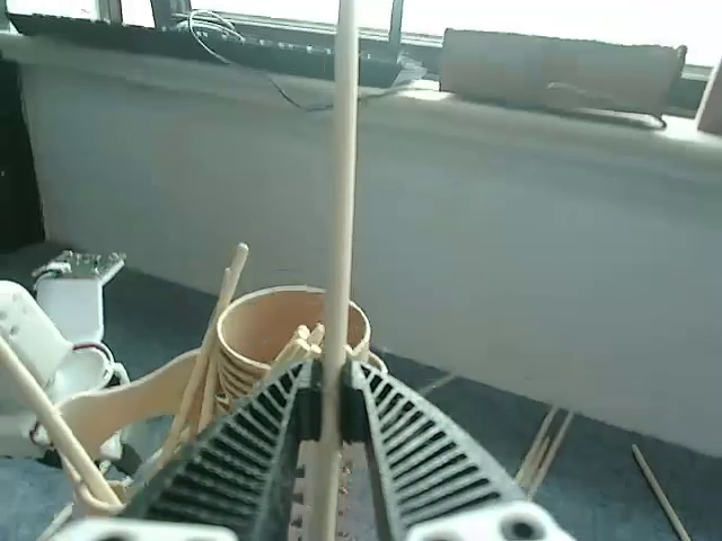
what is distance between the long brown box at x=558, y=70 and the ledge at x=631, y=132
No need to be exact.
Answer: Around 8 cm
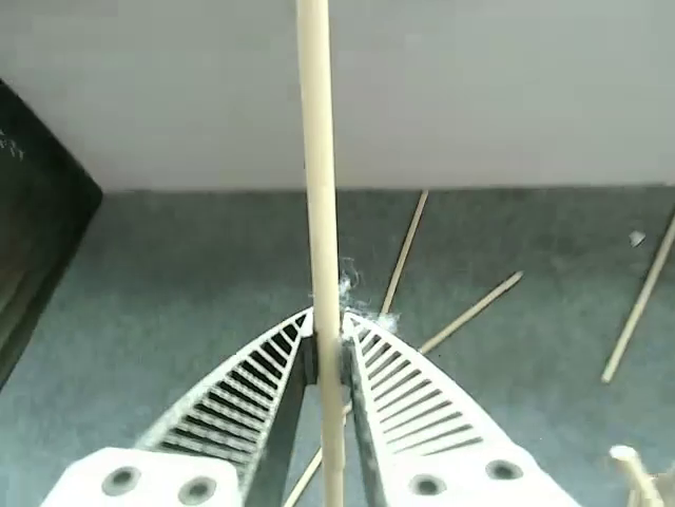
what is distance between the point at x=32, y=398 and the pale wall at x=474, y=86
No need to be exact.
Answer: Around 47 cm
